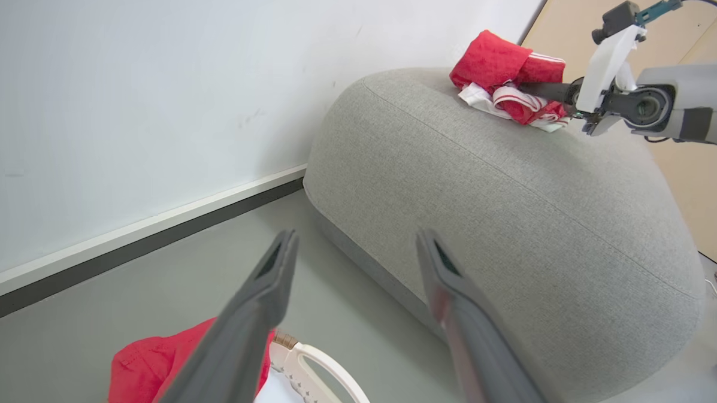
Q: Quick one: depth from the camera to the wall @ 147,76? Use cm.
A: 33 centimetres.
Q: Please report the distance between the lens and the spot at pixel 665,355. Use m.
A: 0.30 metres.
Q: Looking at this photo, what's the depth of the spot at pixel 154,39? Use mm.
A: 315 millimetres.
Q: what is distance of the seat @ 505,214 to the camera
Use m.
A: 0.35 metres.
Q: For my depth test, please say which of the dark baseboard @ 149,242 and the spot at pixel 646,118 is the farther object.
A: The dark baseboard @ 149,242.
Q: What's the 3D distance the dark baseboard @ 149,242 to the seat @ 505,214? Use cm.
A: 53 centimetres.
